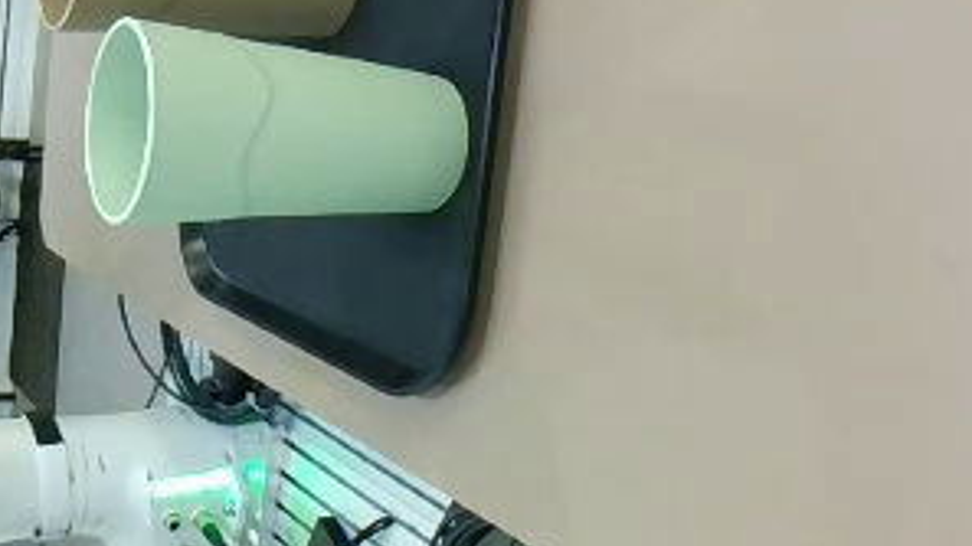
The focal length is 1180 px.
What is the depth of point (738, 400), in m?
0.403
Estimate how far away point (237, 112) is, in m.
0.464
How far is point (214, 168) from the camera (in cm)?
47.0
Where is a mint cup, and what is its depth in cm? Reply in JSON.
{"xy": [214, 125], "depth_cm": 46.0}
